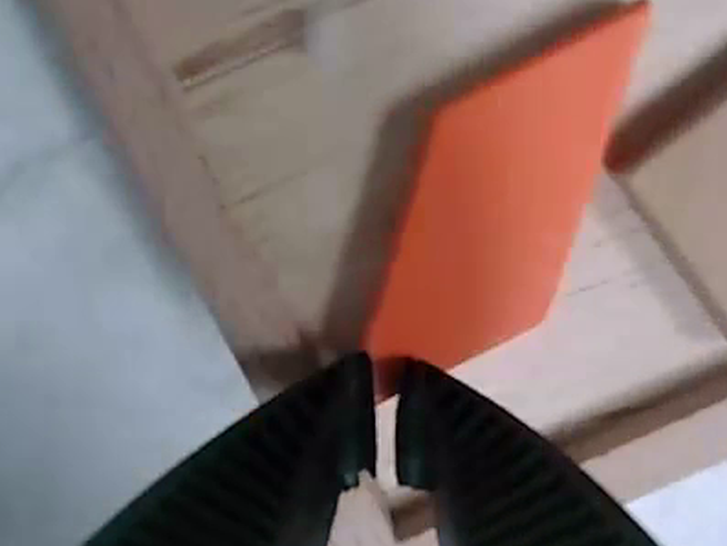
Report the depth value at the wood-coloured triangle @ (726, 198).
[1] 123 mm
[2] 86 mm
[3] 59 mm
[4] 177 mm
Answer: [1]
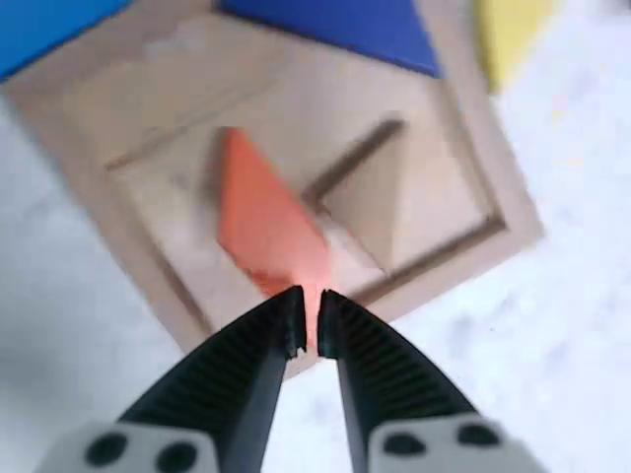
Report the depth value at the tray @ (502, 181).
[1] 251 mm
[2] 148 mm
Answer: [2]
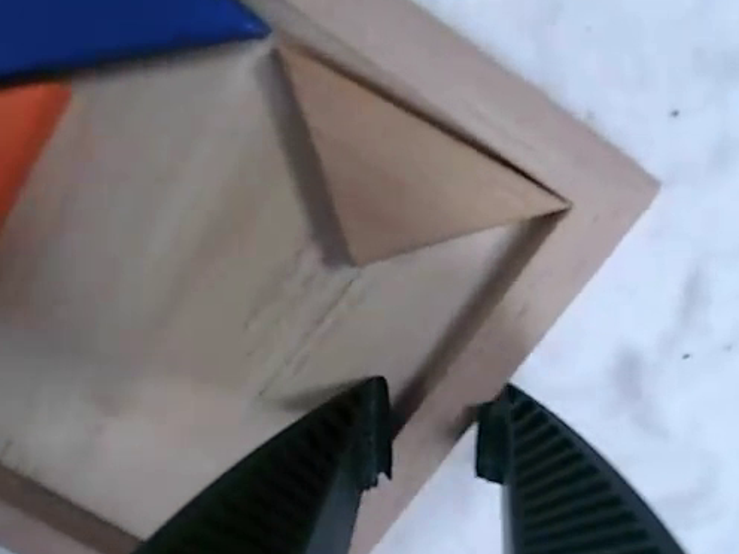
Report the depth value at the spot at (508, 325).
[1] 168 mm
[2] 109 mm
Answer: [2]
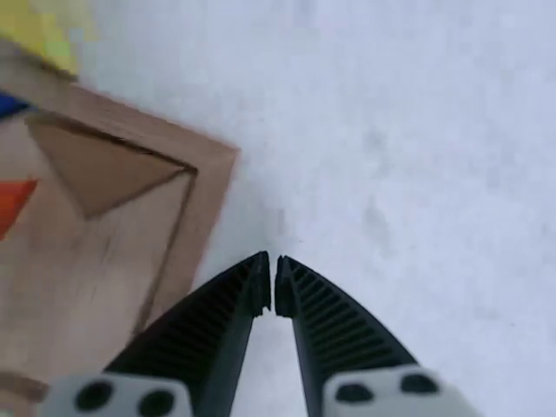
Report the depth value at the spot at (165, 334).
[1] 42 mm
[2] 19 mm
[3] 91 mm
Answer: [3]
